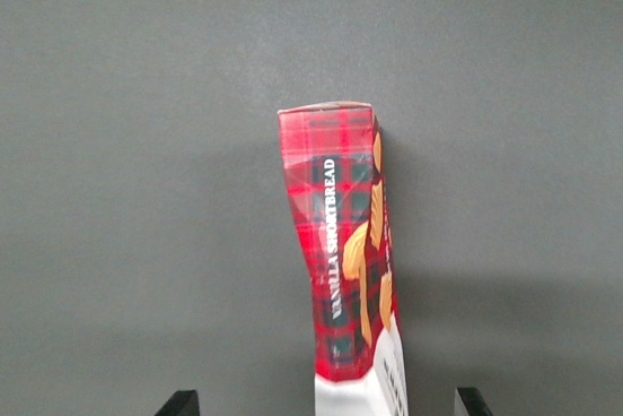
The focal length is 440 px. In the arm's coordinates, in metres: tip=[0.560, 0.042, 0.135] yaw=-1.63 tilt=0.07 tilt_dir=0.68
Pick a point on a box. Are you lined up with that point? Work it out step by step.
Box: at (351, 312)
Spot straight below the gripper: (332, 361)
Error right in the picture ≈ 0.009 m
Error up in the picture ≈ 0.022 m
Picture right, in the arm's axes = (cos(yaw), sin(yaw)) = (cos(-1.63), sin(-1.63)) = (-0.059, -0.998)
Picture up, in the arm's axes = (-sin(yaw), cos(yaw)) = (0.998, -0.059)
Move = error right · picture right + error up · picture up = 0.009 · (-0.059, -0.998) + 0.022 · (0.998, -0.059) = (0.021, -0.010) m
Goal = tip + move = (0.560, 0.042) + (0.021, -0.010) = (0.581, 0.032) m
Length of the move = √(0.021² + (-0.010)²) = 0.023 m
Lined up (within 0.02 m)? 0.023 ≥ 0.02, so no
